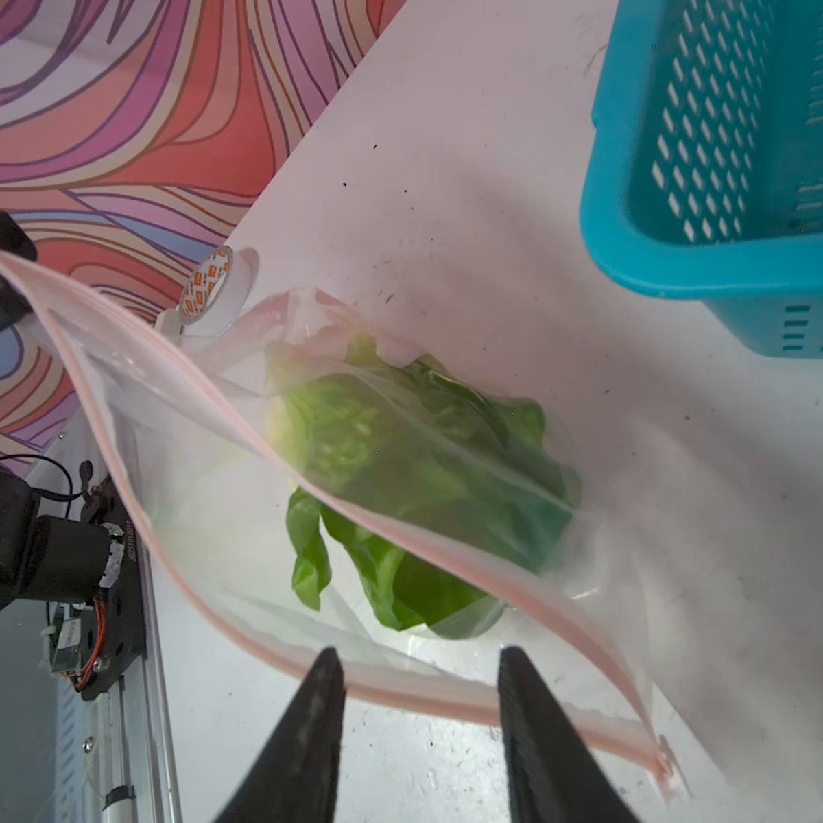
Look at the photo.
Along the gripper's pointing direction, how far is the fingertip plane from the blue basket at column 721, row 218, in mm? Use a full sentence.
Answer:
Projected onto the approach axis, the distance from the fingertips to the blue basket comes to 140 mm.
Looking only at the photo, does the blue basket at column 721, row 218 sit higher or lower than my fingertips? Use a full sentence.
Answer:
The blue basket at column 721, row 218 is higher in the photo.
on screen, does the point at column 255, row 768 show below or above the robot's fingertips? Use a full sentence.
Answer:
The point at column 255, row 768 appears below the robot's fingertips in the image.
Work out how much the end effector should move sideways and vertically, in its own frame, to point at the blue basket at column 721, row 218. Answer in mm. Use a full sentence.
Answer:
The in-plane displacement from the gripper axis to the blue basket at column 721, row 218 amounts to 123 mm right and 69 mm up.
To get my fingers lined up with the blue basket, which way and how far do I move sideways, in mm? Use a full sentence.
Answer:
Measured left/right from the fingertips, the blue basket sits 123 mm right.
